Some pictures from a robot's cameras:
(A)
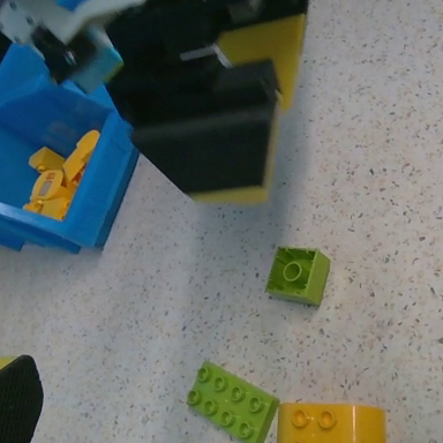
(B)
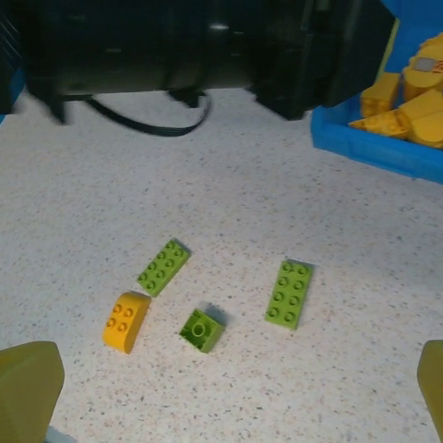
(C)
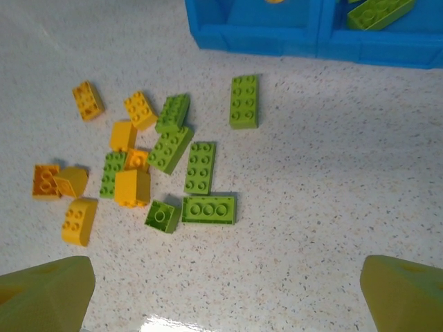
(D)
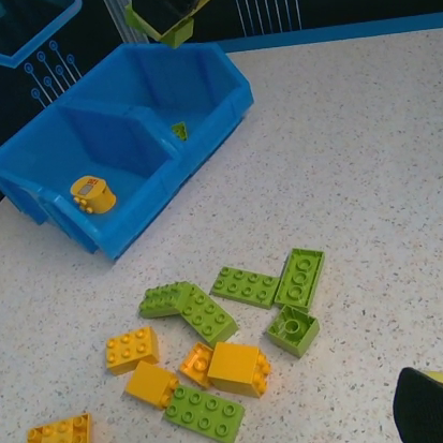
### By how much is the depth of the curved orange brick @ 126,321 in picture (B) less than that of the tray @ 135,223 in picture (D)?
10.6 centimeters.

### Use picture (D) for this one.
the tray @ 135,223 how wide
35.7 centimeters.

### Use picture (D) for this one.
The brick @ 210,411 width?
3.1 centimeters.

